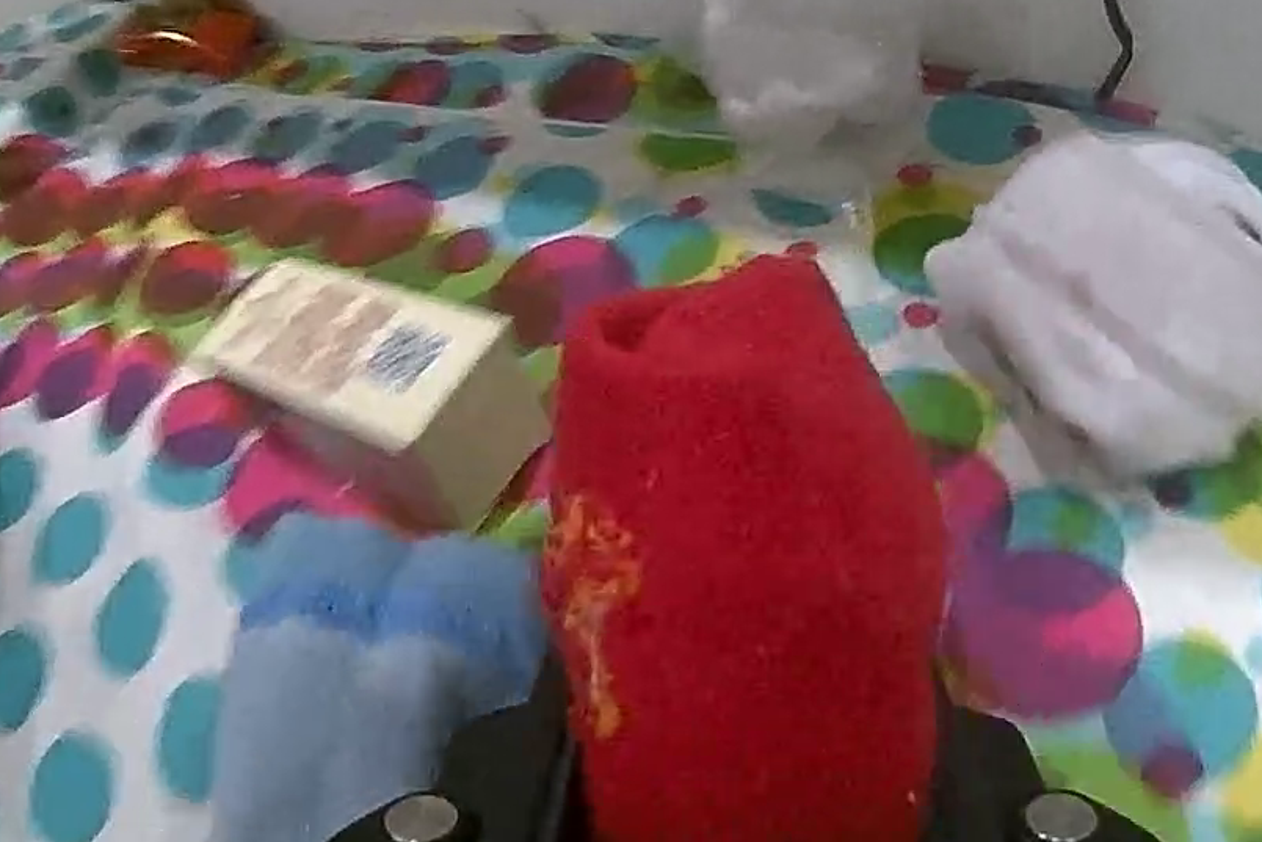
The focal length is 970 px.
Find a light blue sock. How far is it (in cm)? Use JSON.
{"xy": [369, 675], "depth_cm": 10.3}
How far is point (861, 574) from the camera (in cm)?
8.1
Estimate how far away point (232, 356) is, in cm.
15.9
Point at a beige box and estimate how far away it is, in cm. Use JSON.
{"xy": [381, 378], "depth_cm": 14.8}
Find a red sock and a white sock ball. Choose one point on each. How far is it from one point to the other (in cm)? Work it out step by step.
Red sock: at (745, 562), depth ≈ 8.0 cm
White sock ball: at (1134, 298), depth ≈ 12.8 cm
Difference across the image ≈ 6.2 cm
Depth difference = 12.8 − 8.0 = 4.8 cm
Distance = √(difference across the image² + depth difference²) = √(6.2² + 4.8²) = 7.8 cm
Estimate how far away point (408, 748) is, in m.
0.10
